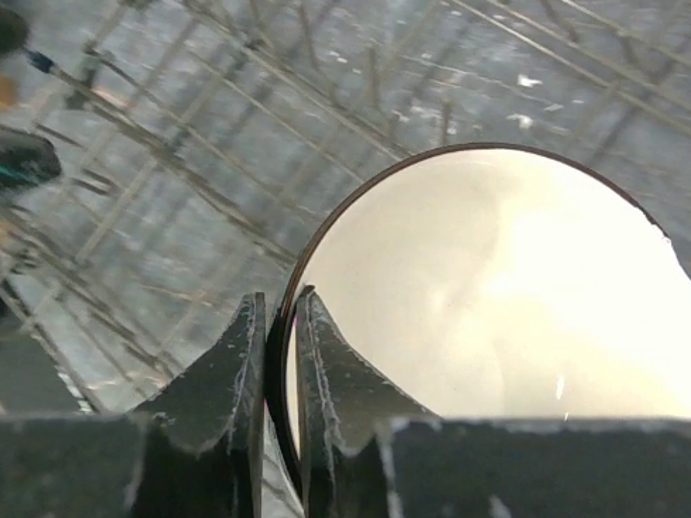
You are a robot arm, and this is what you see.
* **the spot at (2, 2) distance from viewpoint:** 19.6 inches
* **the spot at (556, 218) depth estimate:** 6.8 inches
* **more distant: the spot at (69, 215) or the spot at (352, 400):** The spot at (69, 215)
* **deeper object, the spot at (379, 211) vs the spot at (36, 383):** The spot at (36, 383)
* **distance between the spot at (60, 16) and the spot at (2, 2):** 2.8 inches
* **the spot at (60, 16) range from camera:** 18.8 inches
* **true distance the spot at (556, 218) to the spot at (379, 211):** 2.0 inches
